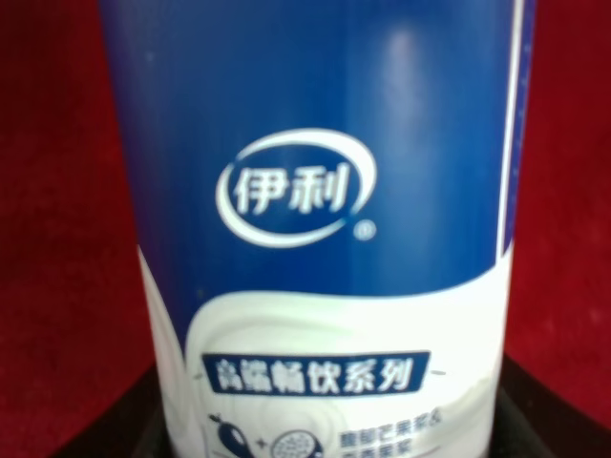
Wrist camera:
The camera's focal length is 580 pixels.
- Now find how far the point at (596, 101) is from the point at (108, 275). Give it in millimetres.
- About 178 mm, straight-line.
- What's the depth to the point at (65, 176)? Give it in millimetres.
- The depth is 188 mm.
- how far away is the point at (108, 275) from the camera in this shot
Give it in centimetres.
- Roughly 19.4 cm from the viewpoint.
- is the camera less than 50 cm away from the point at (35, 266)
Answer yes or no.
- yes
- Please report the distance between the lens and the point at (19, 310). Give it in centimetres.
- About 19.2 cm from the camera.
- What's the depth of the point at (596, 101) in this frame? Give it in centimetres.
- Close to 20.5 cm.
